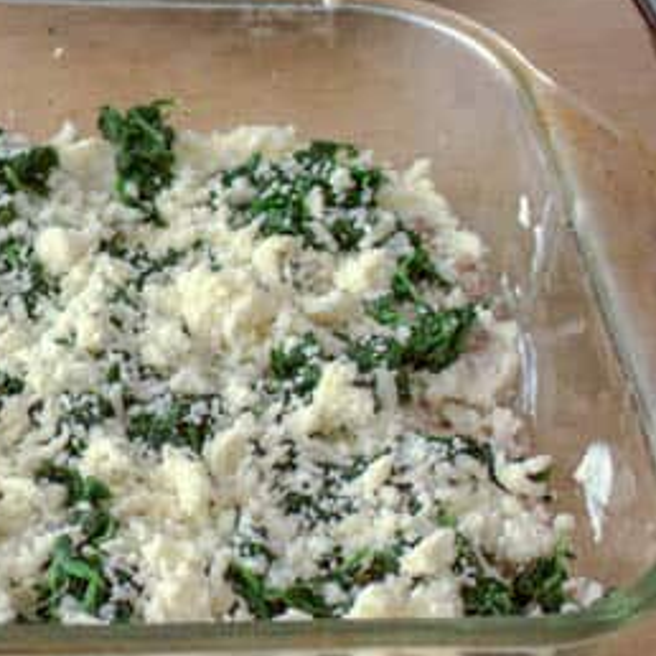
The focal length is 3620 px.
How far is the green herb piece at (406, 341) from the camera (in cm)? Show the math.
Edges: (356, 365), (479, 304)
Physical span ≈ 3.5 cm
Span in pixels = √((479 − 356)² + (365 − 304)²) = 137 px
Depth = focal length × physical span / span in pixels = 3620 × 3.5 / 137 = 92.5 cm
